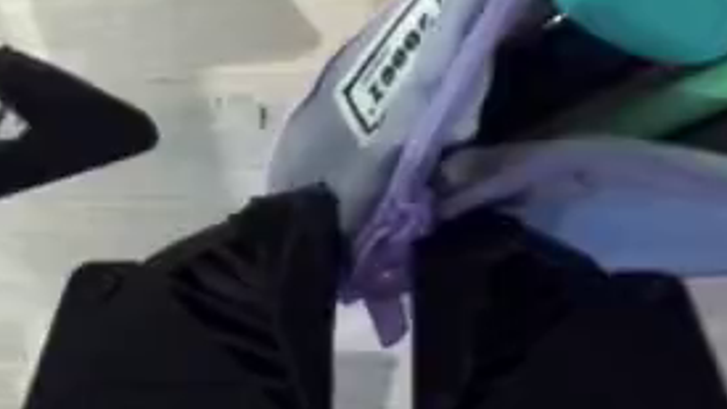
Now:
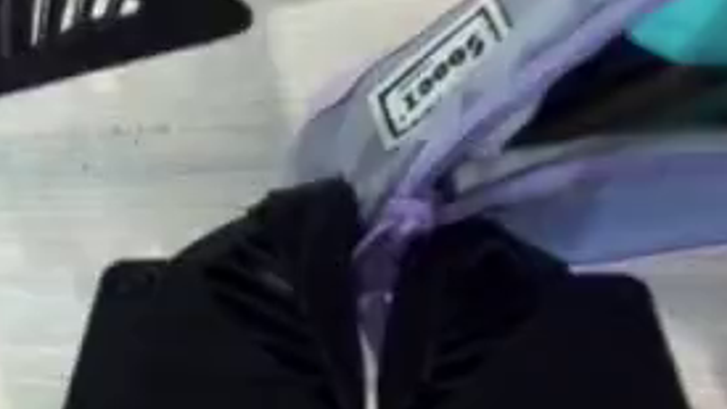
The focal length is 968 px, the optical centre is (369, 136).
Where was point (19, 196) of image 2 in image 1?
out of view
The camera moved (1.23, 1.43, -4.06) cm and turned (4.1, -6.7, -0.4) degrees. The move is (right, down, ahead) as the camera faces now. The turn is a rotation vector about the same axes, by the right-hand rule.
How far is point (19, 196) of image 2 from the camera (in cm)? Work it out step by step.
In image 1: out of view, so can't triangulate
Depth by eye ≈ 38.8 cm
